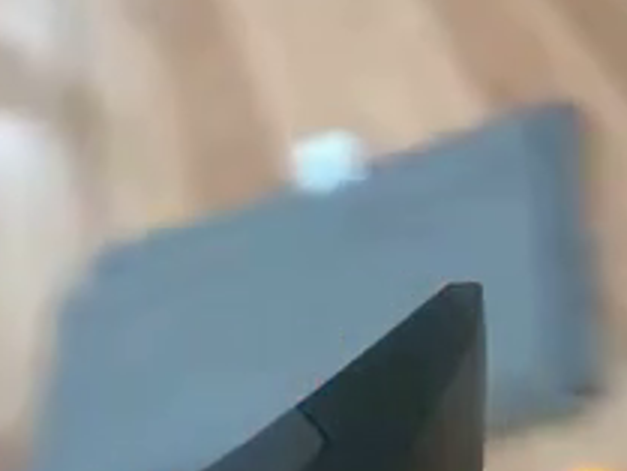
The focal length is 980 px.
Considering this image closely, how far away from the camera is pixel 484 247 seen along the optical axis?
0.332 metres

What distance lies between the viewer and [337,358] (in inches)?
13.83

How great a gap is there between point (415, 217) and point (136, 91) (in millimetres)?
218

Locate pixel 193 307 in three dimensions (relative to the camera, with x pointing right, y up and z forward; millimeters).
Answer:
(-45, -28, 413)

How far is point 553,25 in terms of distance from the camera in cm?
37.9

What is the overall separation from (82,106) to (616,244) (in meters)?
0.327

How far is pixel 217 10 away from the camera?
0.523 m

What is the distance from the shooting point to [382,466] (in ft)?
0.220

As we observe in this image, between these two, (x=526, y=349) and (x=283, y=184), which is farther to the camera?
(x=283, y=184)

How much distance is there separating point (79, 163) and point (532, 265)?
28.2 centimetres

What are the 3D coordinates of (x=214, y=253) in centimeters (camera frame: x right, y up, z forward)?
(-3.8, -0.7, 42.3)

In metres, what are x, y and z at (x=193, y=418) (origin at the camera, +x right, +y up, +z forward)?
(-0.041, -0.066, 0.380)

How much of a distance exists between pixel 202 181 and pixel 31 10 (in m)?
0.243

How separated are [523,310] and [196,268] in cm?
16.1

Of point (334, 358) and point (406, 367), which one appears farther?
point (334, 358)

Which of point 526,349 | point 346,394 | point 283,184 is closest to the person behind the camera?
point 346,394

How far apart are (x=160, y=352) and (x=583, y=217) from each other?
0.585 ft

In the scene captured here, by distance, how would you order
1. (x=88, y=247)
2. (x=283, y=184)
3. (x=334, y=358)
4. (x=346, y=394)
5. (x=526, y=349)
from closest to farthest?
(x=346, y=394) < (x=526, y=349) < (x=334, y=358) < (x=283, y=184) < (x=88, y=247)

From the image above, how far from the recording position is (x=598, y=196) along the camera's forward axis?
32.9 cm

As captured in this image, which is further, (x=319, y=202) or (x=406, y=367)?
(x=319, y=202)

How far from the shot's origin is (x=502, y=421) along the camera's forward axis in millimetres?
306

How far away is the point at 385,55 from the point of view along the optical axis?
1.409 ft

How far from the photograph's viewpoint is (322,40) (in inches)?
18.08
